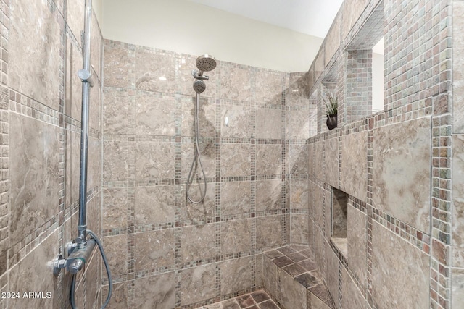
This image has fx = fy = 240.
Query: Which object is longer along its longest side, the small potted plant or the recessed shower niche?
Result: recessed shower niche
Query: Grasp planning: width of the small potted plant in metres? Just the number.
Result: 0.07
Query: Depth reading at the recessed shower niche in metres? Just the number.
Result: 1.23
